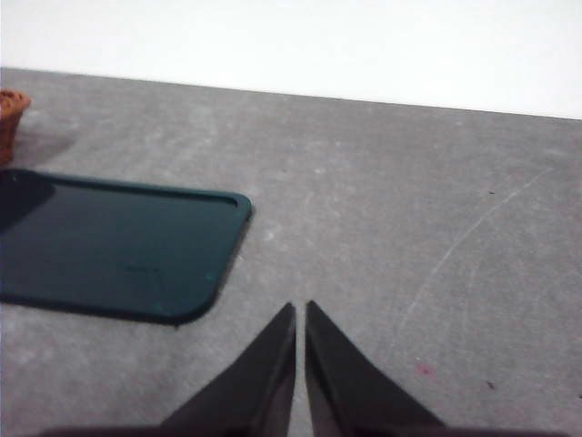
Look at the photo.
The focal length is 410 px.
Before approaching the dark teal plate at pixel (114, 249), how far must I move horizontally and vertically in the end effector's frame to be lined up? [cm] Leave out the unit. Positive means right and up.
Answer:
[-14.6, -7.0]
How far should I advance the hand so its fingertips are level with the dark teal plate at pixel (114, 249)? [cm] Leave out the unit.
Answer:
19.0
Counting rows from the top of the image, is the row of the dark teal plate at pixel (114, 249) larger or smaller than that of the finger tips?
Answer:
smaller
